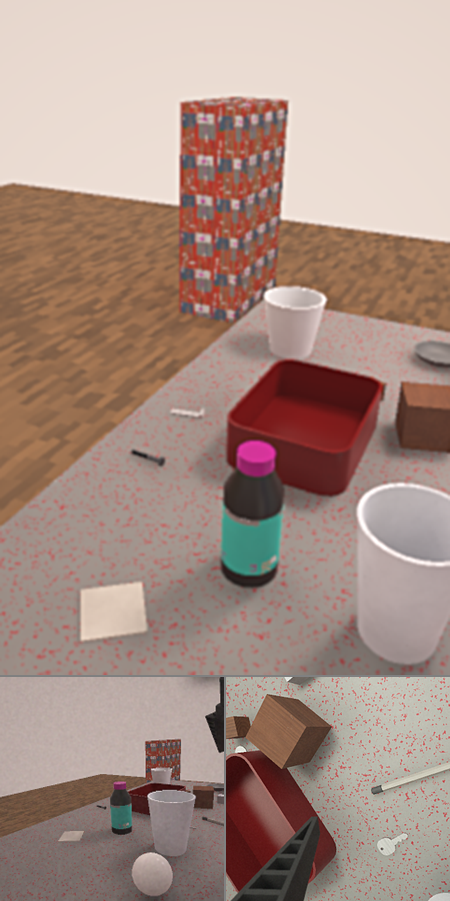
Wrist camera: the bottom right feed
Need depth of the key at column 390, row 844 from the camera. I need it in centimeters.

Around 32.5 centimeters

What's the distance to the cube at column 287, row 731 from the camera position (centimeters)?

Around 28.7 centimeters

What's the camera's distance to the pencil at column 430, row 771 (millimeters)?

Around 277 millimeters

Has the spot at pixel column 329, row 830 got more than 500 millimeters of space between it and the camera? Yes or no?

No

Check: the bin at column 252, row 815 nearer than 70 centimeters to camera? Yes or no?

Yes

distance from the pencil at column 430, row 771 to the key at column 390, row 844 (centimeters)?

Around 10.7 centimeters

